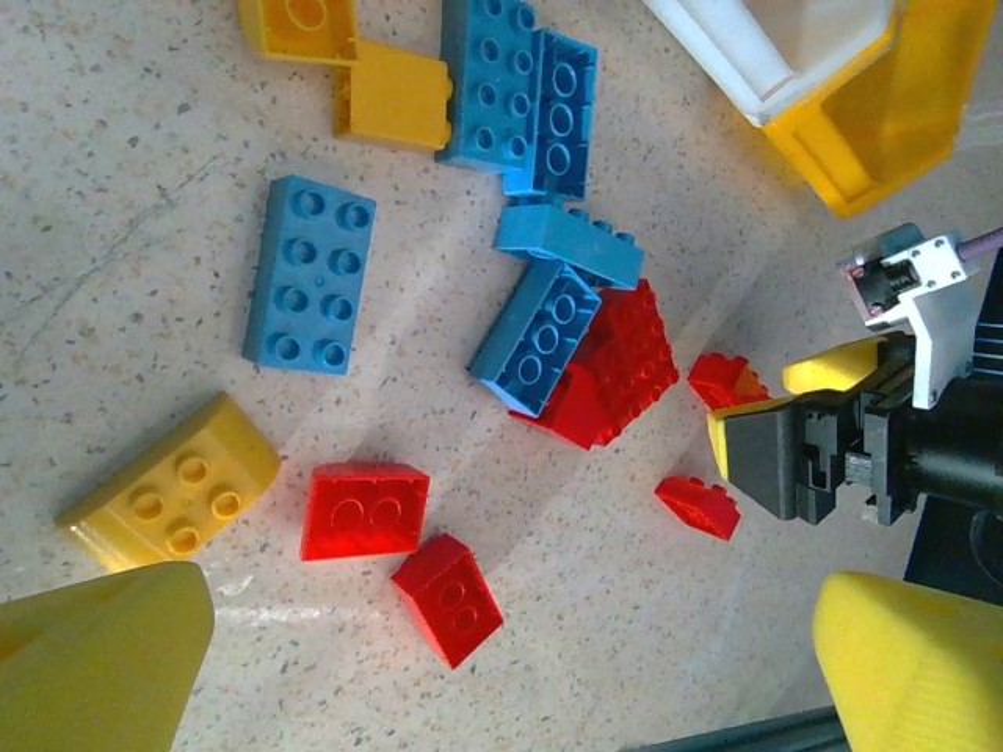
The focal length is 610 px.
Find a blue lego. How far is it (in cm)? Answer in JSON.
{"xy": [311, 273], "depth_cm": 20.5}
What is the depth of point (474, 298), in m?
0.269
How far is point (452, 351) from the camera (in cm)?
26.7
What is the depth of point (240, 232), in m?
0.207
